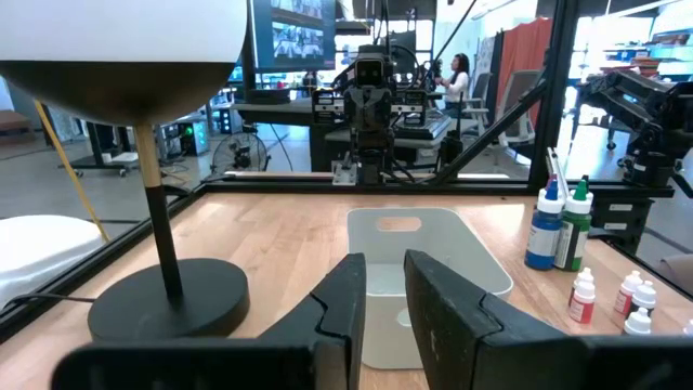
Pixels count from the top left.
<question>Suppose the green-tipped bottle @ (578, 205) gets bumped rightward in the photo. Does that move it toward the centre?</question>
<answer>No.</answer>
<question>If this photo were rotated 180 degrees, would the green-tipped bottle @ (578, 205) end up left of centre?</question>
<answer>Yes.</answer>
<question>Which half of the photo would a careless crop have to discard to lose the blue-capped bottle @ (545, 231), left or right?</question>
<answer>Right.</answer>
